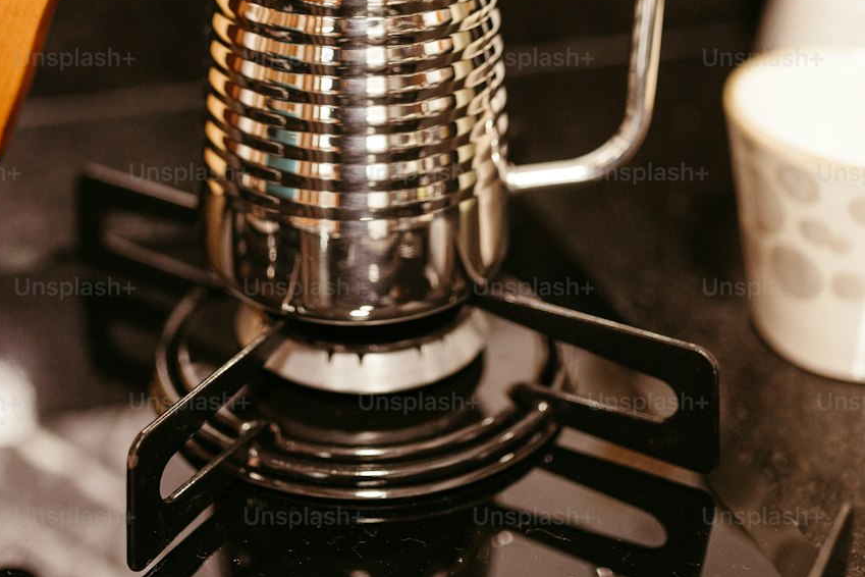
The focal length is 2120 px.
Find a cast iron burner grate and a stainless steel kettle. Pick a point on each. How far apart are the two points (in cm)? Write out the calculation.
Cast iron burner grate: at (363, 426), depth: about 69.1 cm
Stainless steel kettle: at (329, 37), depth: about 65.8 cm
Offset across the image: about 12.8 cm
Depth offset = 69.1 - 65.8 = 3.3 cm
Distance = sqrt(offset across the image^2 + depth offset^2) = sqrt(12.8^2 + 3.3^2) = 13.2 cm
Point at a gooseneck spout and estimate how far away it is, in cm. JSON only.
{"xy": [645, 6], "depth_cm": 70.4}
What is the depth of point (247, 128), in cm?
67.8
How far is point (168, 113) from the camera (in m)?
0.92
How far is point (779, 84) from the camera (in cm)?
77.1
